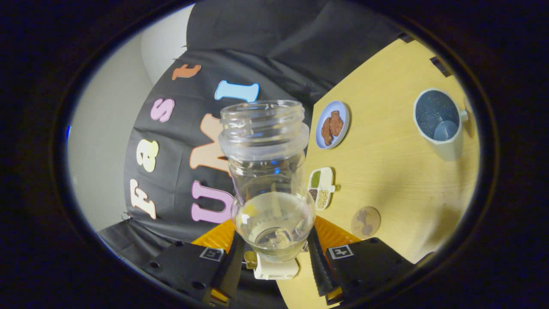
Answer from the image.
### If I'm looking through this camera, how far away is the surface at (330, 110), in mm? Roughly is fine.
508

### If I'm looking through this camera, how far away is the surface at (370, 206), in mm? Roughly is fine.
240

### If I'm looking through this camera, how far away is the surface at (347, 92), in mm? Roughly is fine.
445

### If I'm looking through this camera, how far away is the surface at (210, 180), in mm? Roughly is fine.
704

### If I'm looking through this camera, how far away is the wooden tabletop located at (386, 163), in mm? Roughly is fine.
237

